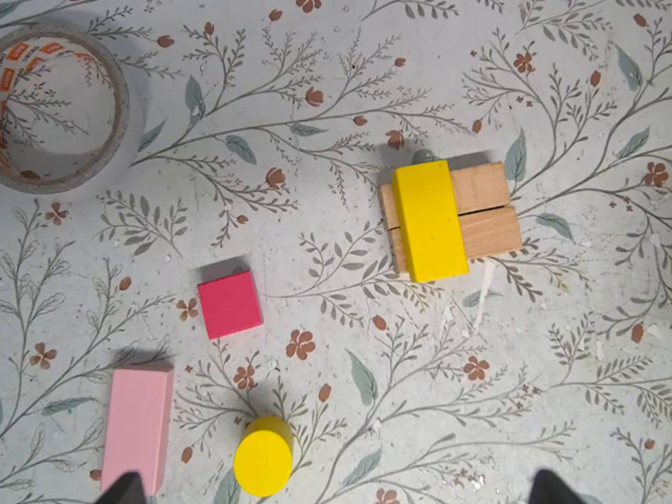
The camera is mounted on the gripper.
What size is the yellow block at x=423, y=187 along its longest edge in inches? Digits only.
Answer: 2.4
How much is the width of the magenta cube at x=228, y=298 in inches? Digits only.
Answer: 1.2
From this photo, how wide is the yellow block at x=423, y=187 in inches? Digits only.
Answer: 1.2
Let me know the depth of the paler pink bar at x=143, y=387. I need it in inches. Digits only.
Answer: 10.2
